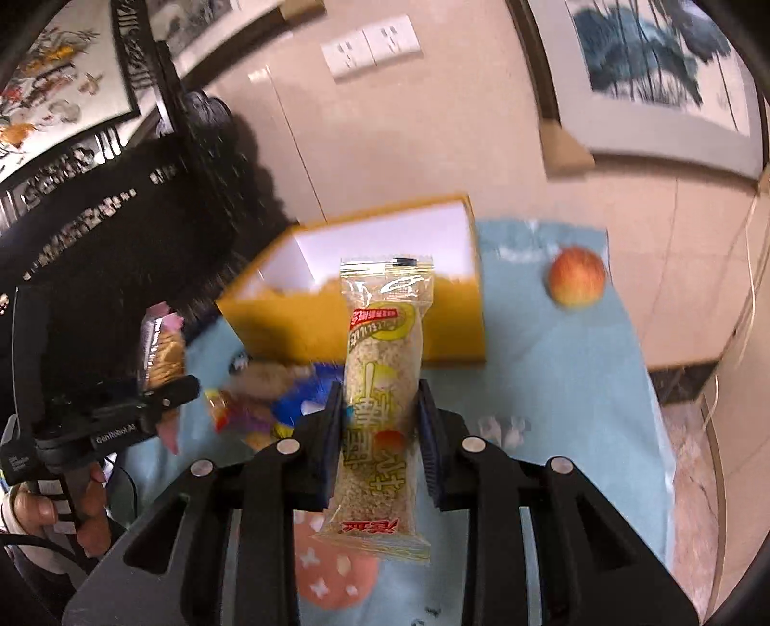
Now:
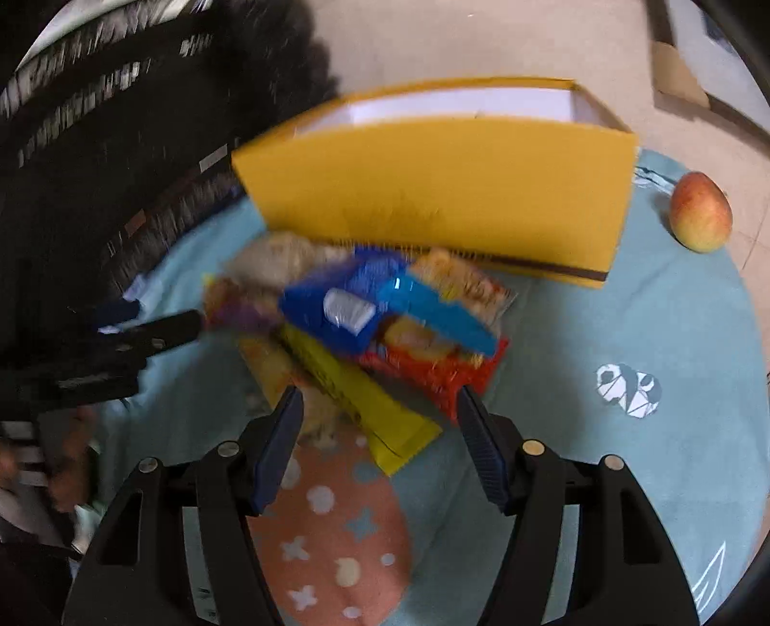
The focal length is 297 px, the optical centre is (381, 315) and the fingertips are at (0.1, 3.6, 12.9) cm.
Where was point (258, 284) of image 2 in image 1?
[251, 398]
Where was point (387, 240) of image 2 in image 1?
[335, 357]
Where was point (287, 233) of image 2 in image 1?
[267, 363]
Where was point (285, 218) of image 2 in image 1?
[261, 346]
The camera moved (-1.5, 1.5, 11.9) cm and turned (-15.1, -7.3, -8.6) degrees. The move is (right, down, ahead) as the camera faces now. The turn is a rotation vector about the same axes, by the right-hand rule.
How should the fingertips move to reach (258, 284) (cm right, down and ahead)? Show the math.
Same point in image 1: (251, 398)
Lens distortion: too large to triangulate
Depth by eye ≈ 22.0 cm
Right of the camera ≈ -9.8 cm
Down from the camera ≈ -2.5 cm
From the fingertips = (right, down, depth) − fingertips = (-9.8, -2.5, 22.0) − (0.1, 3.6, 12.9) = (-9.9, -6.1, 9.1) cm
Would the fingertips close on that exact spot? no
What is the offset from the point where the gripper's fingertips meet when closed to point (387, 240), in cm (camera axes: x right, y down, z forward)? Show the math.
Same point in image 1: (335, 357)
Lens distortion: too large to triangulate
Depth by eye ≈ 23.5 cm
Right of the camera ≈ 0.4 cm
Down from the camera ≈ -6.1 cm
From the fingertips = (right, down, depth) − fingertips = (0.4, -6.1, 23.5) − (0.1, 3.6, 12.9) = (0.3, -9.7, 10.6) cm
Would the fingertips close on that exact spot? no
